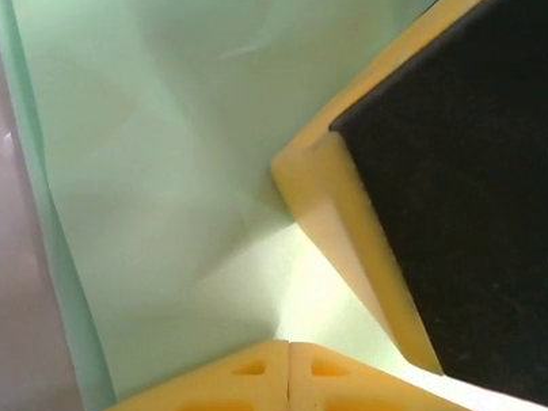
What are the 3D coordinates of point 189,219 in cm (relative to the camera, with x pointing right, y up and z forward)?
(-1.3, -0.2, 8.6)

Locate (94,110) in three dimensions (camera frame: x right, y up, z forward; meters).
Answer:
(-0.026, 0.014, 0.076)

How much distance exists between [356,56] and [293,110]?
0.02 metres

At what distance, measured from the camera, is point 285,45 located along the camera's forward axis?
9.5 cm

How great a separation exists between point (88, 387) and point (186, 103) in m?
0.04

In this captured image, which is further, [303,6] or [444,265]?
[303,6]

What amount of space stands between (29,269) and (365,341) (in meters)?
0.07

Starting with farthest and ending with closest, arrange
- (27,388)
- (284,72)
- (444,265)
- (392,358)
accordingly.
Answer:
1. (392,358)
2. (284,72)
3. (27,388)
4. (444,265)

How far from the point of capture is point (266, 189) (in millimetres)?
94

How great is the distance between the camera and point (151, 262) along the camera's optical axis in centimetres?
8.2

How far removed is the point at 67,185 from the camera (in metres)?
0.07

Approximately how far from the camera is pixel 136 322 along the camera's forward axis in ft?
0.27

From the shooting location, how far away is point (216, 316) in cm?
9.0

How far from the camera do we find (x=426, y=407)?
0.07 metres

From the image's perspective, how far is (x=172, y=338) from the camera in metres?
0.09

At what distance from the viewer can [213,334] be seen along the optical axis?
9.0 centimetres

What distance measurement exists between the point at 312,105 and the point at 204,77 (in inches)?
0.91

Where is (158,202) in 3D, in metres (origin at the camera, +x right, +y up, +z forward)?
(-0.018, 0.000, 0.083)

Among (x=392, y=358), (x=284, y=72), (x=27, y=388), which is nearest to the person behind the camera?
(x=27, y=388)

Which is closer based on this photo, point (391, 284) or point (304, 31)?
point (391, 284)

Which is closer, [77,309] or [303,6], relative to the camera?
[77,309]

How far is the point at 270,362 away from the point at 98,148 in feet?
0.13
